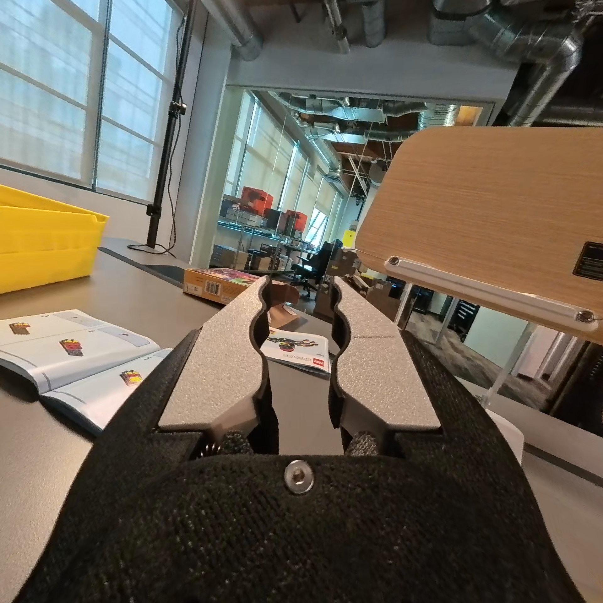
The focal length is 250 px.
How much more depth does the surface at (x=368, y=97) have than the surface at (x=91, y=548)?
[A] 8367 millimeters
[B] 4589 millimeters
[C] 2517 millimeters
C
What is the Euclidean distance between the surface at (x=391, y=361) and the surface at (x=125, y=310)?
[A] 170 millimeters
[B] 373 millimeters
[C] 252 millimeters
B
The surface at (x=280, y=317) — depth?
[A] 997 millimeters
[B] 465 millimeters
B
